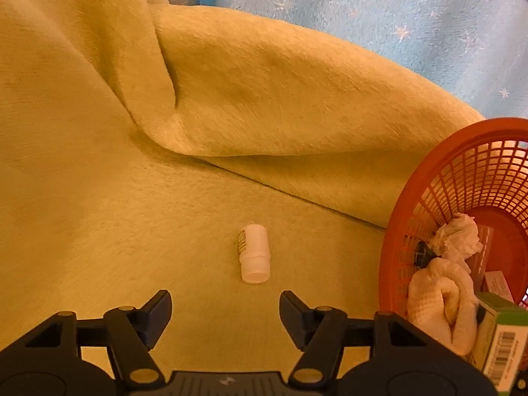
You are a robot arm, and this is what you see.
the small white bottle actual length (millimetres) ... 54
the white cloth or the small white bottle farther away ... small white bottle
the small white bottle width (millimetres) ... 28
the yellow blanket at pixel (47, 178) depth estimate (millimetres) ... 177
